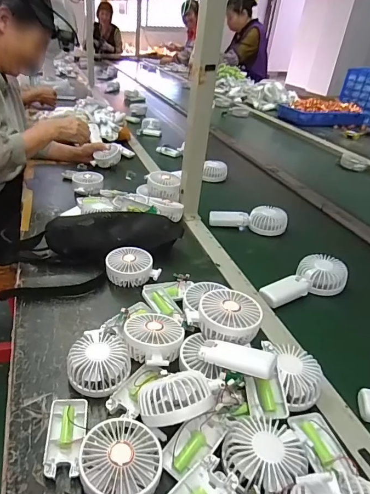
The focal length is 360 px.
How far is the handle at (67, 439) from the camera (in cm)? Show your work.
Edge pixels: (65, 399), (53, 479)
Physical size ≈ 9.7 cm
Apparent size = √((65 − 53)² + (479 − 399)²) = 81 px
Distance from the camera = focal length × physical size / apparent size = 360 × 9.7 / 81 = 43.1 cm
